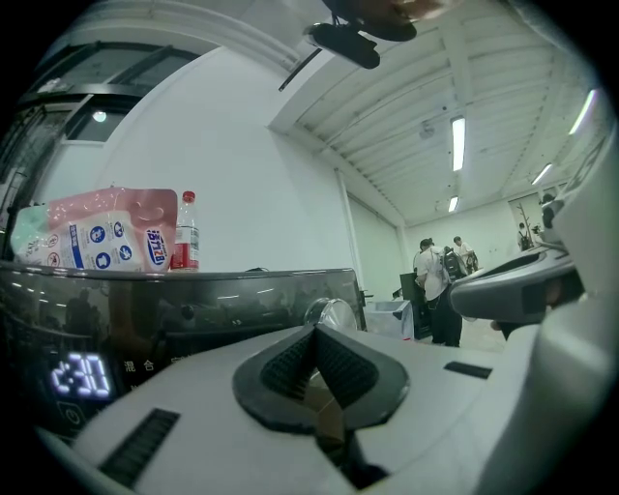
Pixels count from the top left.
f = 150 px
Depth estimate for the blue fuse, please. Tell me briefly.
I don't see a blue fuse.
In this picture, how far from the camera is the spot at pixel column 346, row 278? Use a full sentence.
The camera is separated from the spot at pixel column 346, row 278 by 15.6 cm.
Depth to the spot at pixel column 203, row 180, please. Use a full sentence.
Relative to the camera, the spot at pixel column 203, row 180 sits at a depth of 72.1 cm.
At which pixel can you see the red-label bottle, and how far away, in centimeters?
column 188, row 232, 25.2 cm
